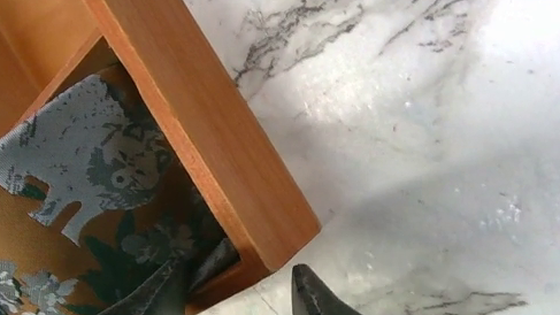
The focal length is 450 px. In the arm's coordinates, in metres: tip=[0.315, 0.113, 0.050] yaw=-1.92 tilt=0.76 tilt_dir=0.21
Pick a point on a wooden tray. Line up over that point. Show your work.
Wooden tray: at (1, 22)
Spot straight below the gripper: (242, 275)
Offset right in the image ~ -0.134 m
Offset up in the image ~ 0.094 m
Image right, in the arm's axes = (cos(yaw), sin(yaw)) = (cos(-1.92), sin(-1.92)) = (-0.342, -0.940)
Image up, in the arm's axes = (-sin(yaw), cos(yaw)) = (0.940, -0.342)
Move = offset right * image right + offset up * image up = -0.134 * (-0.342, -0.940) + 0.094 * (0.940, -0.342) = (0.134, 0.094) m
Target = tip + move = (0.315, 0.113) + (0.134, 0.094) = (0.449, 0.207) m
Distance to move = sqrt(0.134**2 + 0.094**2) = 0.164 m
Lined up before moving (within 0.02 m)? 0.164 >= 0.02, so no
